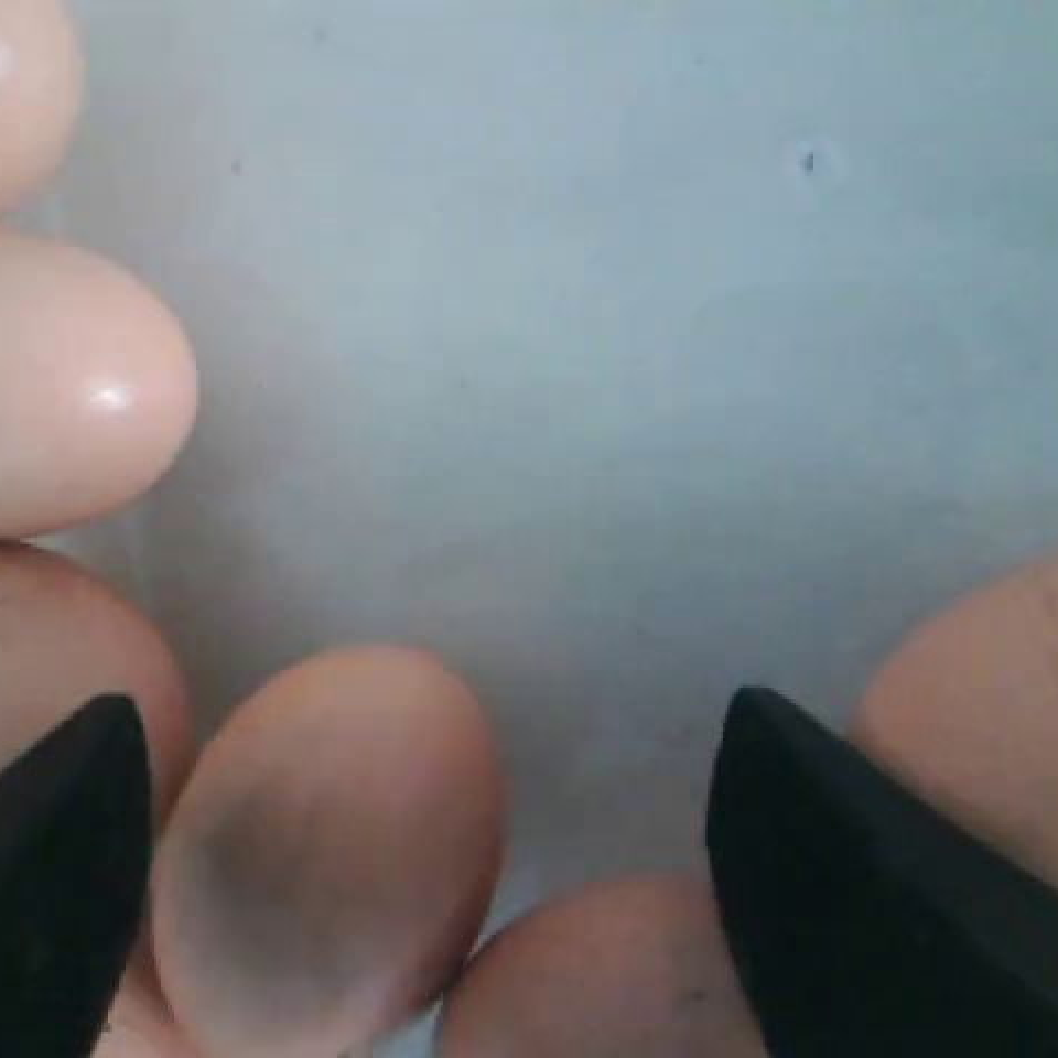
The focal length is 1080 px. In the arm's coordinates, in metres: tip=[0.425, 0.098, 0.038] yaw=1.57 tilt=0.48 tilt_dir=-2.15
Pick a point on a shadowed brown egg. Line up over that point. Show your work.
Shadowed brown egg: pixel (616, 970)
Spot straight below the gripper: (434, 773)
Error right in the image ~ 0.023 m
Error up in the image ~ -0.014 m
Image right, in the arm's axes = (cos(yaw), sin(yaw)) = (cos(1.57), sin(1.57)) = (0.001, 1.000)
Image up, in the arm's axes = (-sin(yaw), cos(yaw)) = (-1.000, 0.001)
Move = error right * image right + error up * image up = 0.023 * (0.001, 1.000) + (-0.014) * (-1.000, 0.001) = (0.014, 0.023) m
New position = tip + move = (0.425, 0.098) + (0.014, 0.023) = (0.439, 0.121) m
Distance to move = sqrt(0.014**2 + 0.023**2) = 0.027 m
Lined up already (within 0.02 m)? 0.027 >= 0.02, so no
